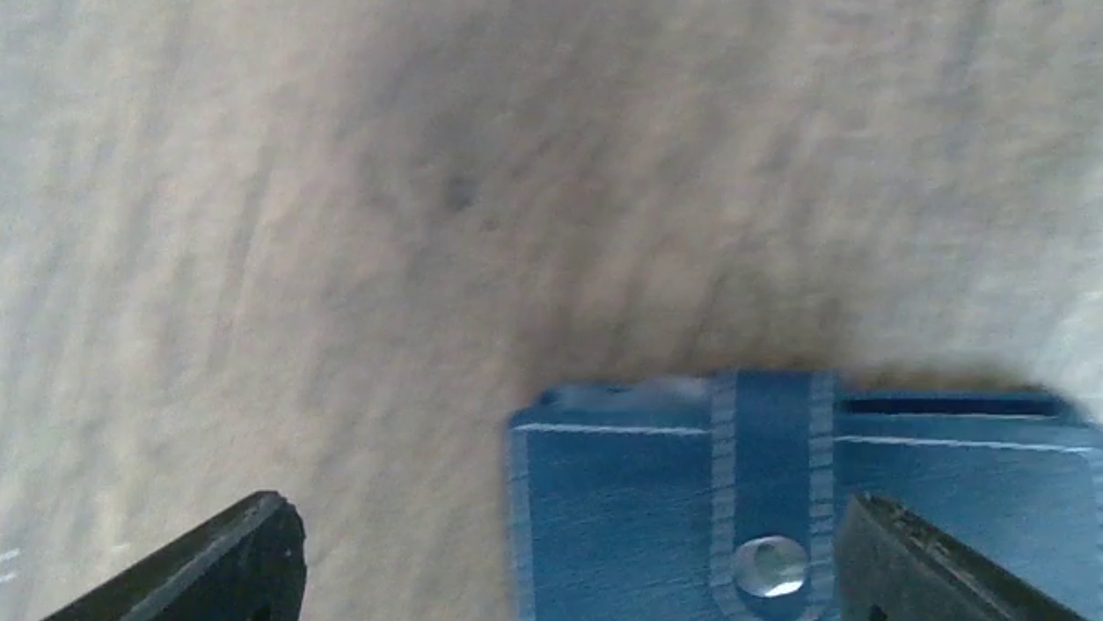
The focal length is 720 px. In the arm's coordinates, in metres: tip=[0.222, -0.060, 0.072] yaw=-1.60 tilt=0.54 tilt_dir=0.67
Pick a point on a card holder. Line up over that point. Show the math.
Card holder: at (678, 501)
Going straight down, the gripper lands at: (646, 462)
Gap right in the image ≈ 0.005 m
Gap up in the image ≈ -0.007 m
Image right, in the arm's axes = (cos(yaw), sin(yaw)) = (cos(-1.60), sin(-1.60)) = (-0.029, -1.000)
Image up, in the arm's axes = (-sin(yaw), cos(yaw)) = (1.000, -0.029)
Move = gap right × image right + gap up × image up = 0.005 × (-0.029, -1.000) + (-0.007) × (1.000, -0.029) = (-0.007, -0.005) m
Target = tip + move = (0.222, -0.060) + (-0.007, -0.005) = (0.215, -0.065) m
Distance to move = √((-0.007)² + (-0.005)²) = 0.009 m
Lined up before moving (within 0.02 m)? 0.009 < 0.02, so yes
